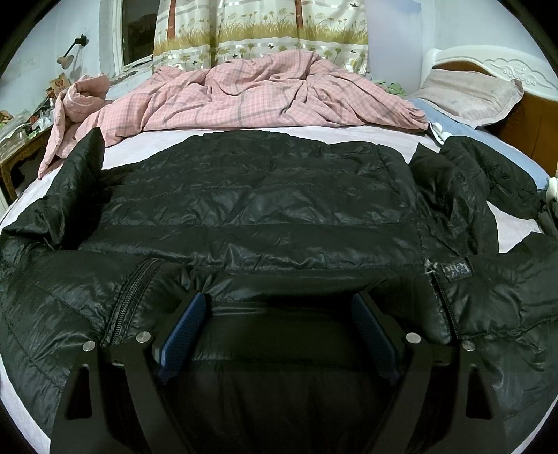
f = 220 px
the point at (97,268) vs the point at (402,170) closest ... the point at (97,268)
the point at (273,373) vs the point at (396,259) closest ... the point at (273,373)
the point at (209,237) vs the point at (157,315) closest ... the point at (157,315)
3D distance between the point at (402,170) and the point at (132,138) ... 0.701 m
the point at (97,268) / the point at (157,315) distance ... 0.076 m
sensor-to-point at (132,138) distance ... 0.500 m
